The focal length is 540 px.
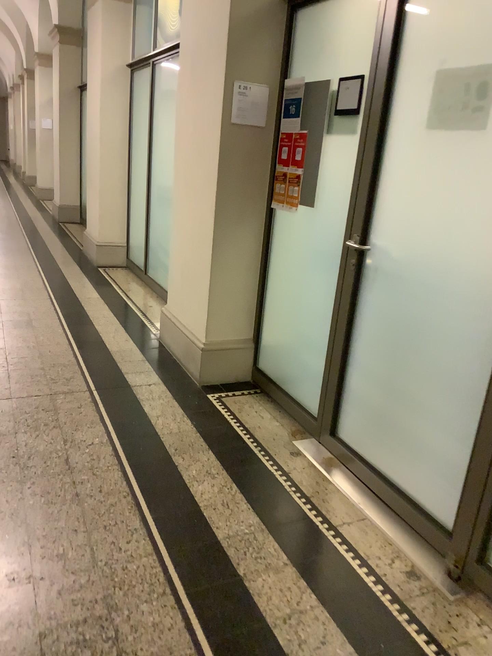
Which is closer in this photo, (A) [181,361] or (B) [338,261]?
(B) [338,261]

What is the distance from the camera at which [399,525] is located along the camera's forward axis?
216 cm

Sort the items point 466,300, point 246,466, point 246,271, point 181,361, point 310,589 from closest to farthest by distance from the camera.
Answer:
point 310,589 < point 466,300 < point 246,466 < point 246,271 < point 181,361

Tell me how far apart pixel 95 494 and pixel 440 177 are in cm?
182

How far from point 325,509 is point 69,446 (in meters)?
1.20

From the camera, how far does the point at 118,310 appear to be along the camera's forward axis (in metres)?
4.68

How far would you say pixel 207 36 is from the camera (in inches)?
119

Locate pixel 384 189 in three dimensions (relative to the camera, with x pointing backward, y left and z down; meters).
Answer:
(-2.30, -0.59, -0.56)

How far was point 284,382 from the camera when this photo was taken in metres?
3.14

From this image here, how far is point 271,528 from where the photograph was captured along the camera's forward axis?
82.2 inches

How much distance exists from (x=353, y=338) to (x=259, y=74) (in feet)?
4.99

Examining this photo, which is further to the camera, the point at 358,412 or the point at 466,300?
the point at 358,412

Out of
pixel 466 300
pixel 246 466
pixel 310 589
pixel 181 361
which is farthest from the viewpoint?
pixel 181 361

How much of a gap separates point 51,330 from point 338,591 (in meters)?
2.95

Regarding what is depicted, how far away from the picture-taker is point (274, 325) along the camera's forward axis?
330 centimetres

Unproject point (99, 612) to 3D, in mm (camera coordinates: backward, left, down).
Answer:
(-1640, 438, 881)

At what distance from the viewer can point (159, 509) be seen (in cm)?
213

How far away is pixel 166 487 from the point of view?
7.46 feet

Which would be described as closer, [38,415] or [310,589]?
[310,589]

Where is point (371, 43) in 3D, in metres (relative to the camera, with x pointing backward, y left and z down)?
(-2.27, -0.53, -1.16)

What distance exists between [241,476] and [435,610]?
36.9 inches

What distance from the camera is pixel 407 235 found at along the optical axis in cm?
218

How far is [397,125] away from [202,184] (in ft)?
4.56
